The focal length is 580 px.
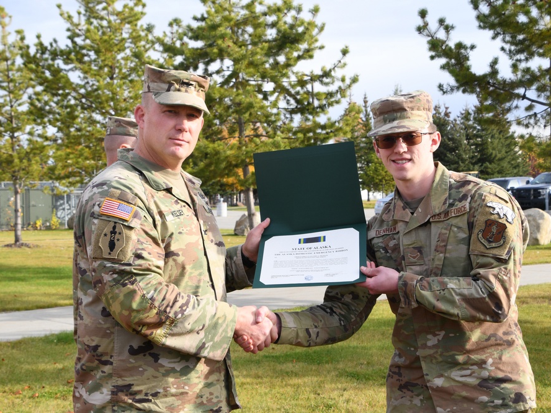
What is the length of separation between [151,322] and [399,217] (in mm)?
1335

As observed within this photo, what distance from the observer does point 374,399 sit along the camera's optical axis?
16.9ft

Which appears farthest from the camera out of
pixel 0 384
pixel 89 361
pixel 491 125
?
pixel 491 125

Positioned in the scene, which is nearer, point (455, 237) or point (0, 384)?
point (455, 237)

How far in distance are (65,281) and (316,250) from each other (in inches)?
409

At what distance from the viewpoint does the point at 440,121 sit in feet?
136

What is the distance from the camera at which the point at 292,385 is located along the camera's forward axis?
18.5 feet

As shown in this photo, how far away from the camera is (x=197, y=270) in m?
2.78

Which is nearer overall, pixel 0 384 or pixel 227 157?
pixel 0 384

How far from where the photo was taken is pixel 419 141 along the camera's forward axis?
9.49 feet

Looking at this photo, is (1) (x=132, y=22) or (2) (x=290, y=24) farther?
(1) (x=132, y=22)

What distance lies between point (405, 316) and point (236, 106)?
10398 mm

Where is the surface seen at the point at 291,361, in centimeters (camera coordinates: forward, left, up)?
(650, -18, -172)

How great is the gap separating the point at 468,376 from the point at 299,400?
2.89 m

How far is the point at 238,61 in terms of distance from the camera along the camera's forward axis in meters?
12.5

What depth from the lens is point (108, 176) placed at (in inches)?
105

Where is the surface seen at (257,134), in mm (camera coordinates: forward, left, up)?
(13704, 414, 1694)

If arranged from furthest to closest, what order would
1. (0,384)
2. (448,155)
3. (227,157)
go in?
(448,155) > (227,157) > (0,384)

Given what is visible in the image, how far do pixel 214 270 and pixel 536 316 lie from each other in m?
6.44

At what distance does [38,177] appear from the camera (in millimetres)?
20580

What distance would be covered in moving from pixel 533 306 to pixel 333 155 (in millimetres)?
6713

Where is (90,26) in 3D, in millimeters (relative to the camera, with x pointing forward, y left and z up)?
(18544, 5851, 5694)

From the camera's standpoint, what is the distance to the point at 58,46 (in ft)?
60.4
